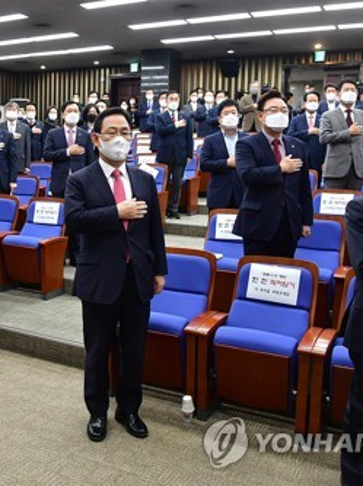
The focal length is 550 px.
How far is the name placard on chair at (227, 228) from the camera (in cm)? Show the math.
Edge pixels: (214, 238), (242, 238)
True size ~ 18.9 cm
Size in pixels = 242 - 214 = 28 px
Distance = focal length * true size / size in pixels = 550 * 18.9 / 28 = 371.2 cm
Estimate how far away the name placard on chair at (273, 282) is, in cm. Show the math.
Edge pixels: (247, 280), (299, 288)
True size ~ 26.1 cm
Size in pixels = sqrt((299 - 247)**2 + (288 - 280)**2) = 53 px
Distance = focal length * true size / size in pixels = 550 * 26.1 / 53 = 270.8 cm
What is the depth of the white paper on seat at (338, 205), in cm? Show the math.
Edge pixels: (320, 194), (354, 196)
True size ~ 25.5 cm
Size in pixels = sqrt((354 - 320)**2 + (196 - 194)**2) = 34 px
Distance = focal length * true size / size in pixels = 550 * 25.5 / 34 = 412.5 cm
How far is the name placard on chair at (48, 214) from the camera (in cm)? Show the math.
Edge pixels: (33, 213), (59, 213)
True size ~ 22.3 cm
Size in pixels = 59 - 33 = 26 px
Distance = focal length * true size / size in pixels = 550 * 22.3 / 26 = 471.7 cm
